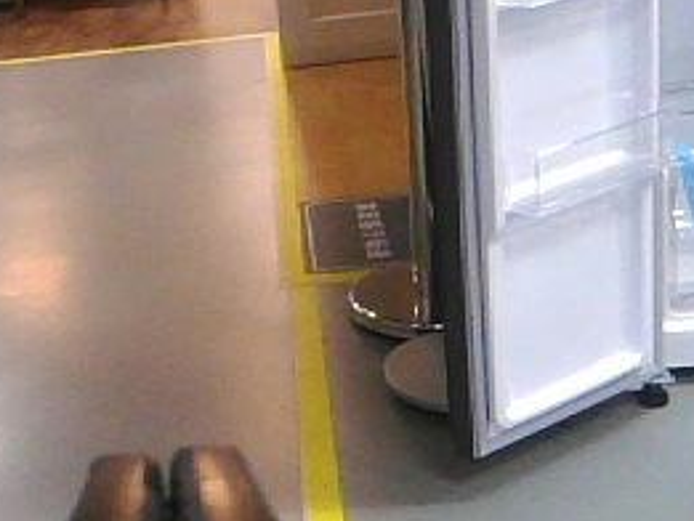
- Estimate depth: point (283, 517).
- Point (283, 517) sits about 1.85 meters away.
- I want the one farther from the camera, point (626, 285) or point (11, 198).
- Point (11, 198), it's more distant.
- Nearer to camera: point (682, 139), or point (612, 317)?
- Point (612, 317), it seems.
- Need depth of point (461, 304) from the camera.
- About 1.78 meters.
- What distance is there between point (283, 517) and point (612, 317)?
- About 0.55 meters.
